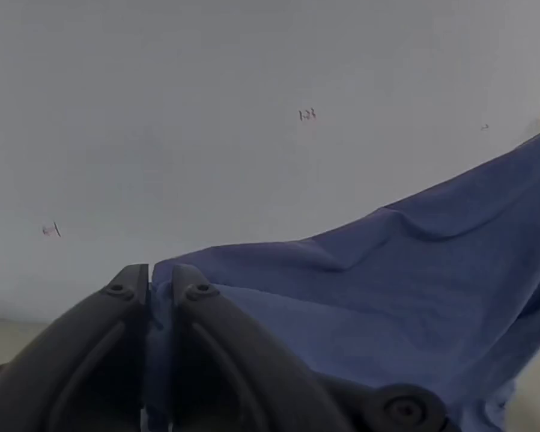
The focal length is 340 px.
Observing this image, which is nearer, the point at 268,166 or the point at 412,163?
the point at 268,166

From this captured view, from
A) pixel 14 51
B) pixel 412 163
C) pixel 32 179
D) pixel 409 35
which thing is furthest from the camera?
pixel 412 163

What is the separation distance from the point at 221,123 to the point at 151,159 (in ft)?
0.564

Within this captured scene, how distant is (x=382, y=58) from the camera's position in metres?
0.749

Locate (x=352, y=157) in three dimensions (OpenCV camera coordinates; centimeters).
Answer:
(20.6, -13.3, 82.9)

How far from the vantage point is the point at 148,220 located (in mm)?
757

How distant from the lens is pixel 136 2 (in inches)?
21.64

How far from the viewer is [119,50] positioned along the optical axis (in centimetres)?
58.2

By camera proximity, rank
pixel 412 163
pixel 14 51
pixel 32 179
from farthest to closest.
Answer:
pixel 412 163
pixel 32 179
pixel 14 51

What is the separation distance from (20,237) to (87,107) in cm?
39.1

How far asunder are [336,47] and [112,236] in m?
0.683

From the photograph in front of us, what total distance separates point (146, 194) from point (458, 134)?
34.11 inches

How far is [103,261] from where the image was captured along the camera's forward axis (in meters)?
0.774

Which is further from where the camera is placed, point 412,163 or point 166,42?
point 412,163

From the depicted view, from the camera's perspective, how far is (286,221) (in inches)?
33.42

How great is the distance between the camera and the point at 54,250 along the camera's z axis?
2.403ft

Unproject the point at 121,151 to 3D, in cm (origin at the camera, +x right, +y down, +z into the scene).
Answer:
(-31.7, -13.3, 67.4)

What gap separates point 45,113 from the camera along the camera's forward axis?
59.2 cm

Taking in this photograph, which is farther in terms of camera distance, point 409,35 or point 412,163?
point 412,163

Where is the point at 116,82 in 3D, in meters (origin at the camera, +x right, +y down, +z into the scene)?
(-0.310, -0.271, 0.609)

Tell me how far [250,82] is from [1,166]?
2.016ft

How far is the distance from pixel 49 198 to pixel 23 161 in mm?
107

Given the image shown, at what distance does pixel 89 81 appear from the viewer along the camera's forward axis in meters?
0.592
